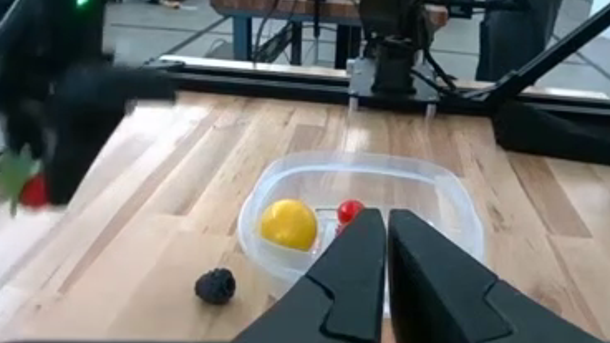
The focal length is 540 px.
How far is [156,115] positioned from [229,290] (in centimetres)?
36.1

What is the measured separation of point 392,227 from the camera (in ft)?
0.314

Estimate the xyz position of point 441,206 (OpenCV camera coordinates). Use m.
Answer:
(0.129, 0.032, 0.497)

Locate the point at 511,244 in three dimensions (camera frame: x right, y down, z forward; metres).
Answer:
(0.177, 0.062, 0.449)

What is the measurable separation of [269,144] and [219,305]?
10.87 inches

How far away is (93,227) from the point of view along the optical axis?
0.433 meters

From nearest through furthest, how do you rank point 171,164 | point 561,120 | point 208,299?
point 208,299, point 171,164, point 561,120

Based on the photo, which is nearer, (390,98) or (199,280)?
(199,280)

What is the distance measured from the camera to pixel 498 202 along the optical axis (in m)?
0.517

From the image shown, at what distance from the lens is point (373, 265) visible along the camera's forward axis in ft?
0.259

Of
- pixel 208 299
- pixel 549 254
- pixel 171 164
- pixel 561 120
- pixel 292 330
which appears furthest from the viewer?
pixel 561 120

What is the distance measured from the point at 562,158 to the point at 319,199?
0.322 m

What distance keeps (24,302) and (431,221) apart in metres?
0.316

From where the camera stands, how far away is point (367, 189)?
1.692 ft

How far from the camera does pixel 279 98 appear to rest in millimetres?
767

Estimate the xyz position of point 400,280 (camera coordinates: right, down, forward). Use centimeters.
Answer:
(1.6, 1.8, 8.8)

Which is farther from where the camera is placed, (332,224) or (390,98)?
(390,98)

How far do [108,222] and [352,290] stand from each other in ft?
1.326

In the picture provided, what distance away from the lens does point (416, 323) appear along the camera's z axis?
0.265 ft

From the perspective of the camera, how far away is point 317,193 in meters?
0.508

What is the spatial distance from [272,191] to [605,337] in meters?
0.285

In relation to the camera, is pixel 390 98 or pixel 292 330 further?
pixel 390 98

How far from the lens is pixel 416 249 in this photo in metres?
0.086
